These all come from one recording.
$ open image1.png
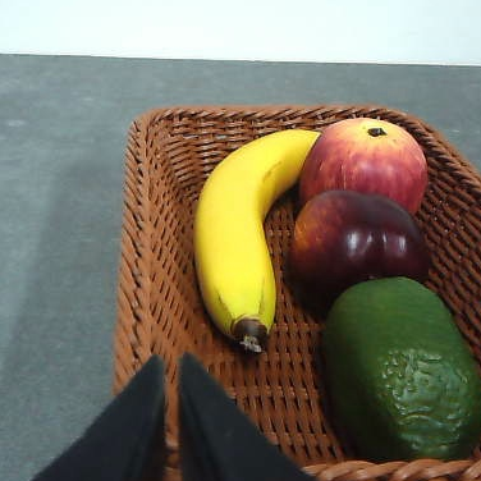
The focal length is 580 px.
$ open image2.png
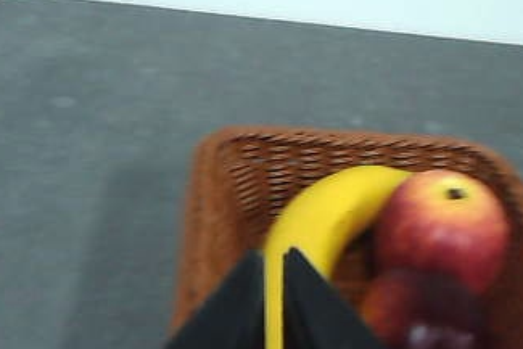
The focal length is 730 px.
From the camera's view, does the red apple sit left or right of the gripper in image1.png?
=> Right.
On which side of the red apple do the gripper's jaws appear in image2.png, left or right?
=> Left.
